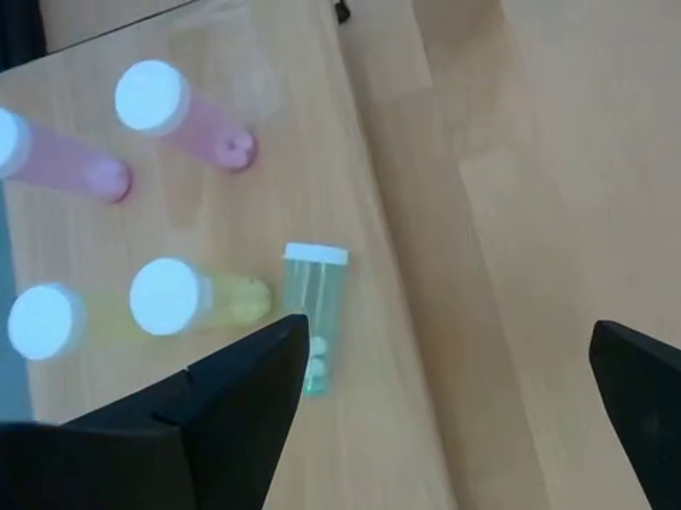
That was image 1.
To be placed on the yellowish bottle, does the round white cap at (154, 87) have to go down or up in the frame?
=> Down
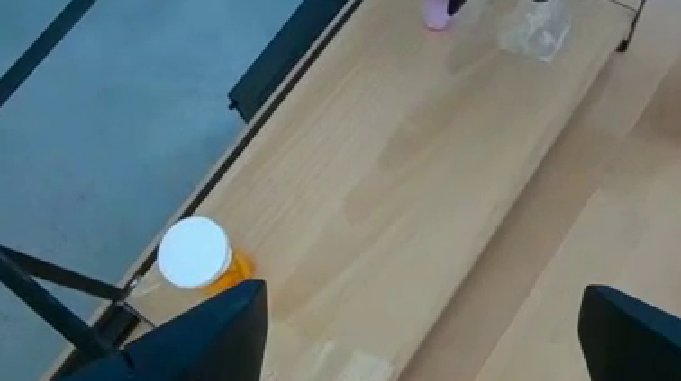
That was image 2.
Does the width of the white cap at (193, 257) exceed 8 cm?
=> No
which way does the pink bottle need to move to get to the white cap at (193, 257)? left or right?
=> Left
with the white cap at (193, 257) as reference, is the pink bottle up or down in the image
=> Up
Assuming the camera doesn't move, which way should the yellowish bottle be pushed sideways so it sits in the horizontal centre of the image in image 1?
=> Right
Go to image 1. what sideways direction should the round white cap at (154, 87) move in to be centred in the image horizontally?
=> Right
